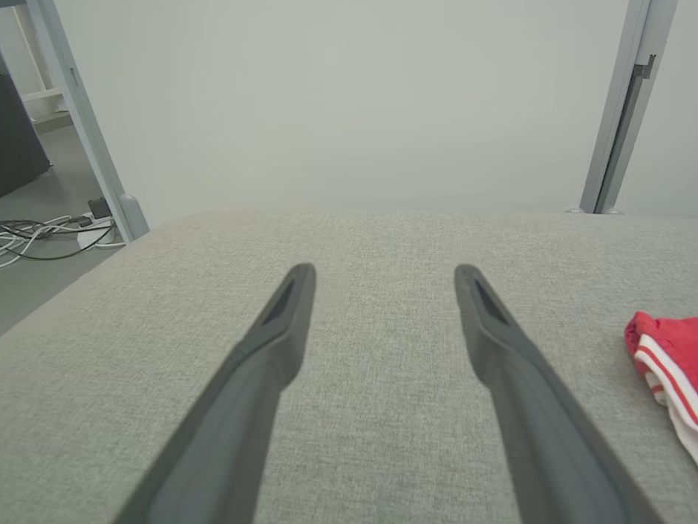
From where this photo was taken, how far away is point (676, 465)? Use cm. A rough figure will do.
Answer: About 15 centimetres.
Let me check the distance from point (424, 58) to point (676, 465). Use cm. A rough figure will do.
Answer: About 61 centimetres.
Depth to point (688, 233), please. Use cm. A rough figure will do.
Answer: About 31 centimetres.
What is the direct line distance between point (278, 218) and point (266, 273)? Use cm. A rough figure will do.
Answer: About 13 centimetres.
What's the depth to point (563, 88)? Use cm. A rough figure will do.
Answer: About 54 centimetres.
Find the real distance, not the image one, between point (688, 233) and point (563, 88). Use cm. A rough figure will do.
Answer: About 35 centimetres.
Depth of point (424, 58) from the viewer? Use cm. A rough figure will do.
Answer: About 58 centimetres.
